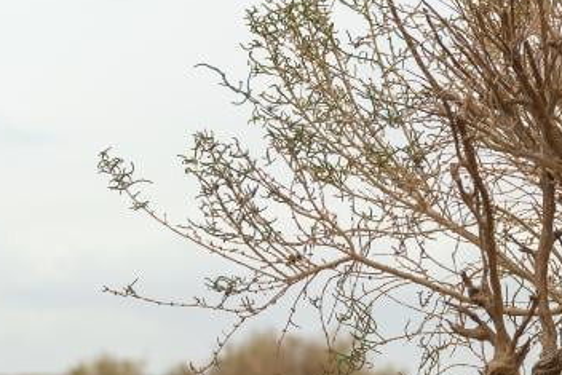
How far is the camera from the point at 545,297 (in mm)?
8875

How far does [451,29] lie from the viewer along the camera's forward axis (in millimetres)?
8804

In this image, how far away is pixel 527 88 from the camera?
820 cm

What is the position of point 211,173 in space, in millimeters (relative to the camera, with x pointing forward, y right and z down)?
(9745, -433, -91)

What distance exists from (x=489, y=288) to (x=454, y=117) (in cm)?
127

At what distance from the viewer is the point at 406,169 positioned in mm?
9457

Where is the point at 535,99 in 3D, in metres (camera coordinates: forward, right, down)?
(8.29, 1.38, -0.47)

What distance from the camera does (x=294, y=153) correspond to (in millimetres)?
9653

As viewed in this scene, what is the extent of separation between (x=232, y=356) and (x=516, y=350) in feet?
70.4

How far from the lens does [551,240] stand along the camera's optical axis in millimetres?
8804

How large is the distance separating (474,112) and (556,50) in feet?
2.94

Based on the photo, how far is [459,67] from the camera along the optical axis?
342 inches

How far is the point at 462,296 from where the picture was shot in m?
9.39

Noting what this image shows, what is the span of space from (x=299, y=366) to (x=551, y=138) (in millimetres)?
19603

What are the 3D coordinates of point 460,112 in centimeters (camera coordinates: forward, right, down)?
(847, 99, -41)

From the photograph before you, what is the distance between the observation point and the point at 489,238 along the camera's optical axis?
8.51 metres

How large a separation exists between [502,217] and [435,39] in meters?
1.47

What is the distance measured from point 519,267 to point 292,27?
209 cm
